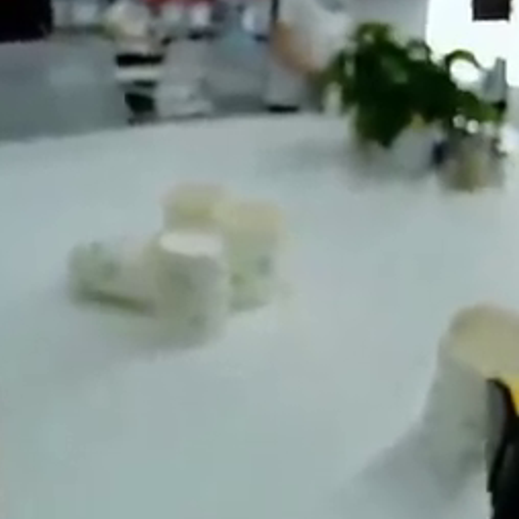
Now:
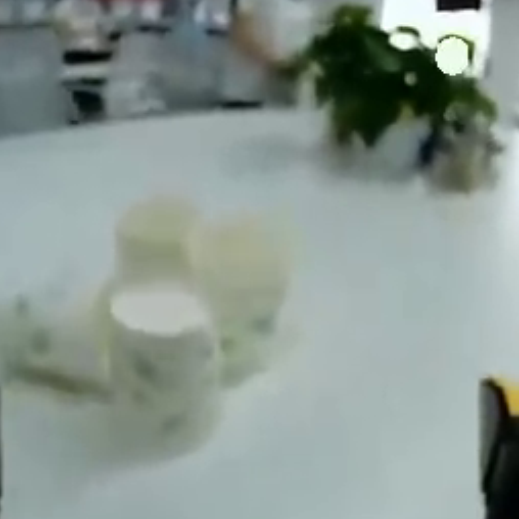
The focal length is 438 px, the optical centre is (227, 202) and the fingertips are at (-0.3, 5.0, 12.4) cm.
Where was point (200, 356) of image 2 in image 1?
[216, 272]
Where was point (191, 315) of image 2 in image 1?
[211, 246]
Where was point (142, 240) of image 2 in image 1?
[182, 205]
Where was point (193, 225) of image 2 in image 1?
[220, 198]
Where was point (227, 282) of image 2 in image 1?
[239, 231]
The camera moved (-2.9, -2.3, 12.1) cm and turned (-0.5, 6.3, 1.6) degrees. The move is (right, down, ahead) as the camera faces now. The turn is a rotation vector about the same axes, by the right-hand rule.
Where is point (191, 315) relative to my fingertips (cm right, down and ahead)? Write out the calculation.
In image 1: (211, 246)
Lens distortion: small
Corrected for the turn = (211, 246) rotated by (0.5, -6.3, -1.6) degrees = (164, 244)
Parallax in y = 244 − 315 = -71 px
Pixels from centre = 244 − 202 = 42 px
Depth = (focal length × move down − pixels from centre × move ahead) / parallax = (438 × (-2.3) − 42 × 12.1) / (-71) = (-1007.4 − 508.2) / (-71) = -1515.6 / (-71) = 21.3 cm
Right of the camera ≈ -1.9 cm
Down from the camera ≈ 5.7 cm
Offset = (right, down, depth) − fingertips = (-1.9, 5.7, 21.3) − (-0.3, 5.0, 12.4) = (-1.6, 0.7, 8.9) cm
Would closing now pinch that exact spot? no
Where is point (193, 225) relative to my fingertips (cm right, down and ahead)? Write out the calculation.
In image 1: (220, 198)
Lens distortion: small
Corrected for the turn = (220, 198) rotated by (0.5, -6.3, -1.6) degrees = (171, 195)
Parallax in y = 195 − 225 = -30 px
Pixels from centre = 195 − 202 = -7 px
Depth = (focal length × move down − pixels from centre × move ahead) / parallax = (438 × (-2.3) − (-7) × 12.1) / (-30) = (-1007.4 − (-84.7)) / (-30) = -922.7 / (-30) = 30.8 cm
Right of the camera = (x − centre x) × depth / focal length = (193 − 227) × 30.8 / 438 = -2.4 cm
Down from the camera = (y − centre y) × depth / focal length = (225 − 202) × 30.8 / 438 = 1.6 cm
Offset = (right, down, depth) − fingertips = (-2.4, 1.6, 30.8) − (-0.3, 5.0, 12.4) = (-2.1, -3.4, 18.4) cm
Would closing now pinch that exact spot? no
